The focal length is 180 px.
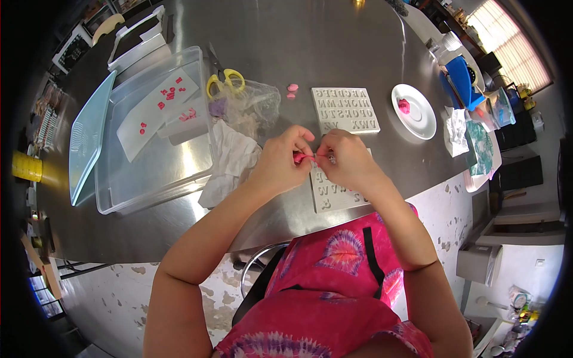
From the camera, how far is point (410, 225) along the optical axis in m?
0.234

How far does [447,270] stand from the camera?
118.5cm

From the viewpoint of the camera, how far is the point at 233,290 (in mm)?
972

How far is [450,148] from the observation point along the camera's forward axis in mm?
370

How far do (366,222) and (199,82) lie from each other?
54.6 centimetres

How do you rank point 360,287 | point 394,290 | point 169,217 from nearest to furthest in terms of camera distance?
point 169,217, point 360,287, point 394,290

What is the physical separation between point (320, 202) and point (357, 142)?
11.6 centimetres

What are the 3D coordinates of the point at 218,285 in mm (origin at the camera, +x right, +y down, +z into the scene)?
(-477, 688, 971)

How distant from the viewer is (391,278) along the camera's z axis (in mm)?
375

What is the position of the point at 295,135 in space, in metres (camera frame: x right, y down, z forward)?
(0.004, -0.063, 0.256)

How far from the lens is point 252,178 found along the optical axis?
0.831 feet

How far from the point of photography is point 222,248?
0.244m

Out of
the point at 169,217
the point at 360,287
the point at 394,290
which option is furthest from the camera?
the point at 394,290

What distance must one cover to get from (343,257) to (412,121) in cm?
36.2

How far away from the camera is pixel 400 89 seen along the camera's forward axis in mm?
353

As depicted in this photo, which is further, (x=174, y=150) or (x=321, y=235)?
(x=321, y=235)

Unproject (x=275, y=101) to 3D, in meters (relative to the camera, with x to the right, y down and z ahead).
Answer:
(-0.032, -0.145, 0.318)

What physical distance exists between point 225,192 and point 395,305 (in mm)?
510

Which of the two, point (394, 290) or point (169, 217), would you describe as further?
point (394, 290)

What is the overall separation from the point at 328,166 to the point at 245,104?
177 mm

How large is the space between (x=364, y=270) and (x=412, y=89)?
1.590 feet

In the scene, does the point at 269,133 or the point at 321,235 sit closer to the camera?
the point at 269,133

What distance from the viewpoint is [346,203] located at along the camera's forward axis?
0.304 meters
